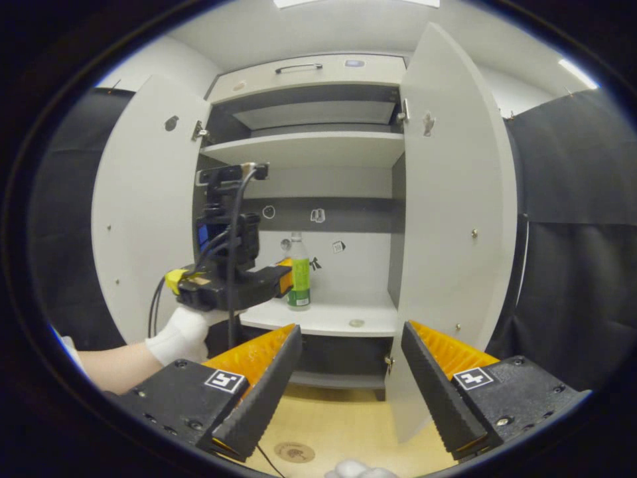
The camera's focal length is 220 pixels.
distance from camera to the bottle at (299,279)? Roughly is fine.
52 cm
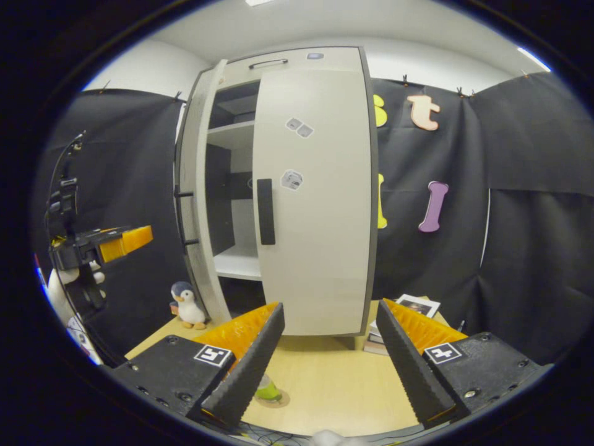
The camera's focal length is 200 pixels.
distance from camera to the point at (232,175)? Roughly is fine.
77 cm
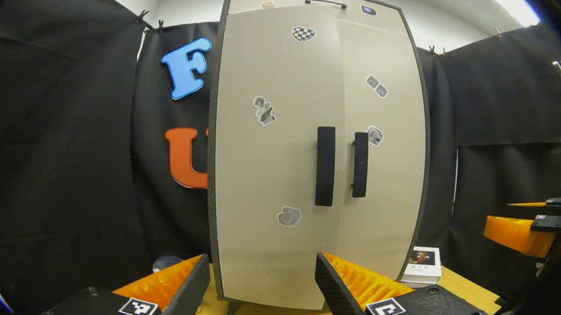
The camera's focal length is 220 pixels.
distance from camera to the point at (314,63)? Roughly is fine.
36 cm
